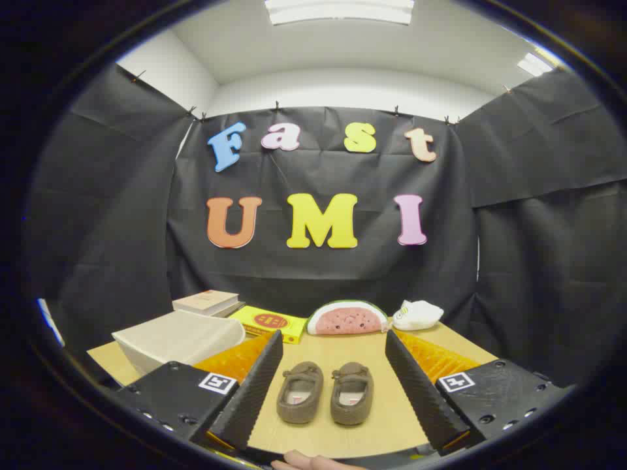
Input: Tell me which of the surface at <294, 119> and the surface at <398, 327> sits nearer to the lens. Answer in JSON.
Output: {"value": "surface at <398, 327>"}
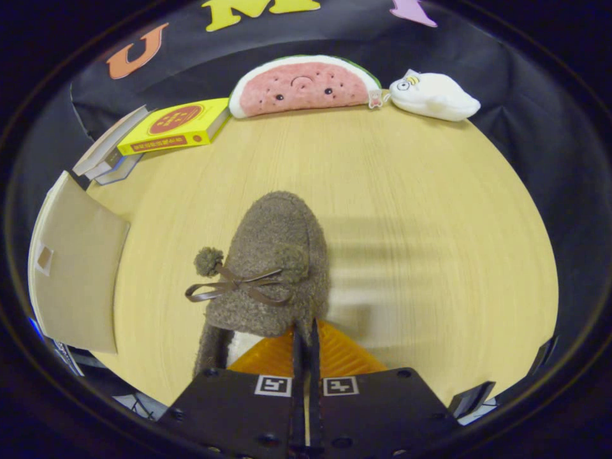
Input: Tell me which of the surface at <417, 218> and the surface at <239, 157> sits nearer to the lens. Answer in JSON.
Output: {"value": "surface at <417, 218>"}
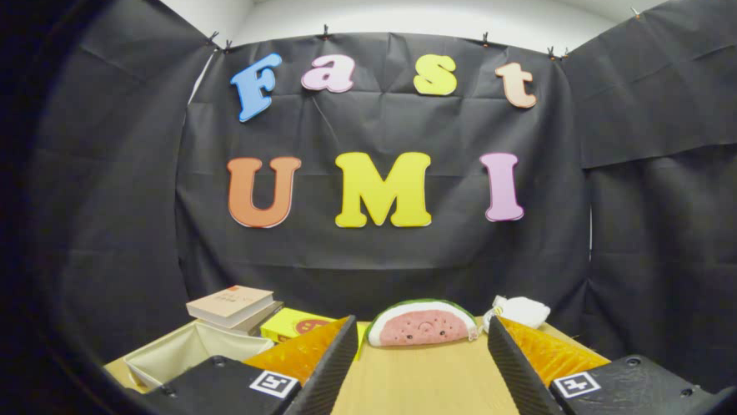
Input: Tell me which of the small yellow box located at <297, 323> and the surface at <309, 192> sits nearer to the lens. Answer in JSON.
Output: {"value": "small yellow box located at <297, 323>"}
